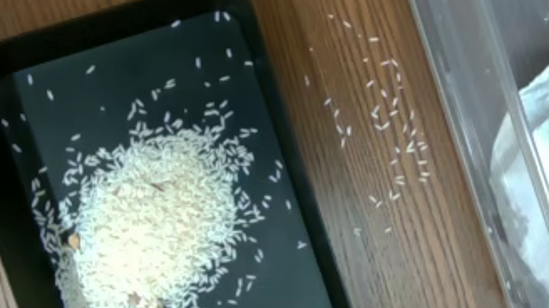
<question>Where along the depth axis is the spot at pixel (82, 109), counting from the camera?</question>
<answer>Close to 0.363 metres.</answer>
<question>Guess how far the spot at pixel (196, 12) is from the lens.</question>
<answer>Depth: 0.360 metres.</answer>
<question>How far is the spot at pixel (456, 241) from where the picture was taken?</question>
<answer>That's 0.376 metres.</answer>
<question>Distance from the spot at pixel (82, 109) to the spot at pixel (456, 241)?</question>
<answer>Around 0.269 metres.</answer>
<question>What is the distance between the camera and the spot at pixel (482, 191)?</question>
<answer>Depth: 0.370 metres.</answer>
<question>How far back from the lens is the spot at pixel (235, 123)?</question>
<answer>About 0.366 metres.</answer>
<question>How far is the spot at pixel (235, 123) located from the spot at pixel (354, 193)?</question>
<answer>Roughly 0.094 metres.</answer>
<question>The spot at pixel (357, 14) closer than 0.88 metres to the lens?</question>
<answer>Yep.</answer>
